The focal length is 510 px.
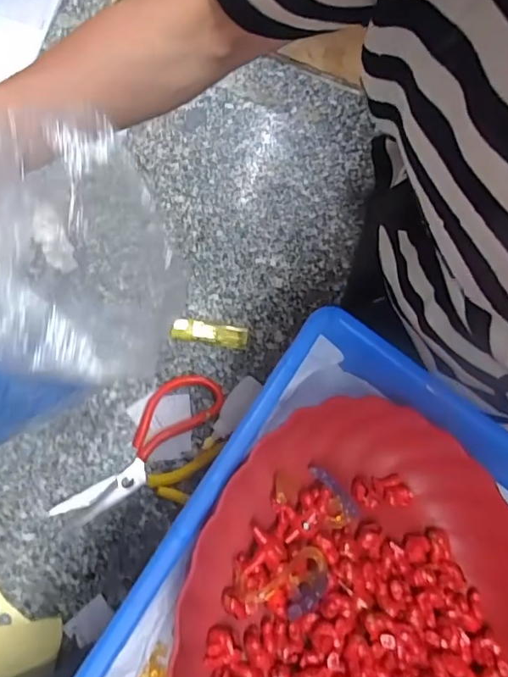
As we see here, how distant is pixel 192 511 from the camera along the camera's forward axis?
0.32m

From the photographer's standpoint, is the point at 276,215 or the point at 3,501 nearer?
the point at 3,501

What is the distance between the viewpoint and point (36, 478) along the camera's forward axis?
478 millimetres

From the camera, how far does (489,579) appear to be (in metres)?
0.40

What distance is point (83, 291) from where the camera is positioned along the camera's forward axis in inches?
19.87

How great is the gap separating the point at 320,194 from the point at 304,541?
366 millimetres

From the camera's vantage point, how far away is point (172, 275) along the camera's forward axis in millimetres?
528

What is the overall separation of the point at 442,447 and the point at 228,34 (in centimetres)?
32.6

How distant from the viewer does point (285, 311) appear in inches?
21.79

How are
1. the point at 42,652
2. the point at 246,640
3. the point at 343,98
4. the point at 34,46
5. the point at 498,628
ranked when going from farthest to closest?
the point at 343,98 → the point at 34,46 → the point at 42,652 → the point at 498,628 → the point at 246,640

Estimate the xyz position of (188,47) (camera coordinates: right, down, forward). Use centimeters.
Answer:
(-4.3, -18.9, 29.8)

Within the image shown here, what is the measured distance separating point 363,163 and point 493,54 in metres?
0.38

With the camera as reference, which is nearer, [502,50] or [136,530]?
[502,50]

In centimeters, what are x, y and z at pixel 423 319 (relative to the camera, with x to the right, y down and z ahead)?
(14.8, -2.4, 48.4)

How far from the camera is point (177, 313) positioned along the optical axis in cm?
52.8

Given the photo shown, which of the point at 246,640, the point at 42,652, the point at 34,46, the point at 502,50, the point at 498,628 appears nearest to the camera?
the point at 502,50

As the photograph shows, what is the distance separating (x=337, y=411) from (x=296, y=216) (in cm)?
27.0

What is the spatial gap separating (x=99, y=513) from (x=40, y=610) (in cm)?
9.0

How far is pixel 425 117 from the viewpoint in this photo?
0.924ft

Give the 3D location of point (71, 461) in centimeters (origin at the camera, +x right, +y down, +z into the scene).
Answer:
(-17.6, 11.1, 48.8)

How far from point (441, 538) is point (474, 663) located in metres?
0.07

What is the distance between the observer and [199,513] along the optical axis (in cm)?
31.9
